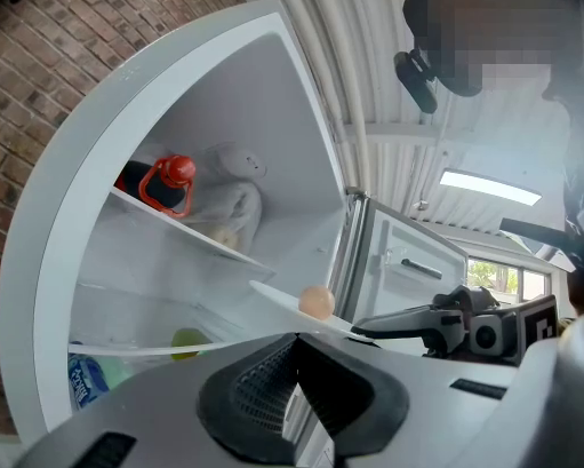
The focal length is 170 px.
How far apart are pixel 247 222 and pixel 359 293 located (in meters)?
0.349

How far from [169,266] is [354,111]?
5.301 ft

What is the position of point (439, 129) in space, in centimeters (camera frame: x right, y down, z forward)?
(137.1, -102.2, 120.2)

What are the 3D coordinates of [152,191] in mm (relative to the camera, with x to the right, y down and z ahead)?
(-168, -54, 177)

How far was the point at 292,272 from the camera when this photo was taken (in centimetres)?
45.2

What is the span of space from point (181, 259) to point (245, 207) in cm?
27.6

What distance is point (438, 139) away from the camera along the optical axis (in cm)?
122.4

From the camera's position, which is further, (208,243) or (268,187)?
(268,187)

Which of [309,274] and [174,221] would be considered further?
[309,274]

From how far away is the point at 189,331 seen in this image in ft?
1.475

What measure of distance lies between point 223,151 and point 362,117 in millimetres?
1437

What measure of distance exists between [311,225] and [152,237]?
0.455 m

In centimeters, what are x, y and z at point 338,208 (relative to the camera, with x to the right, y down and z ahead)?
(13.0, -7.1, 47.0)

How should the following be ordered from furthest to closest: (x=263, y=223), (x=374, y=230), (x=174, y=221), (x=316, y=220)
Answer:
(x=263, y=223) → (x=316, y=220) → (x=374, y=230) → (x=174, y=221)

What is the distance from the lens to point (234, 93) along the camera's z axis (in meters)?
0.231

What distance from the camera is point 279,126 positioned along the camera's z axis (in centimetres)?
28.0

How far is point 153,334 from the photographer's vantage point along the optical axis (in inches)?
15.58

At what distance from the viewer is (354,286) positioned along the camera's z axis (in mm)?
378

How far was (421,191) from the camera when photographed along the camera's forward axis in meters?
2.092

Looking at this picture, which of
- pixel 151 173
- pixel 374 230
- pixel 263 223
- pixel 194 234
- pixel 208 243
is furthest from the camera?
pixel 263 223

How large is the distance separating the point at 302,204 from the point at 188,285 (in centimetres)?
46.0

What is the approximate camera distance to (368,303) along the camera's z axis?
35.9 cm

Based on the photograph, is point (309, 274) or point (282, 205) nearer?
point (309, 274)
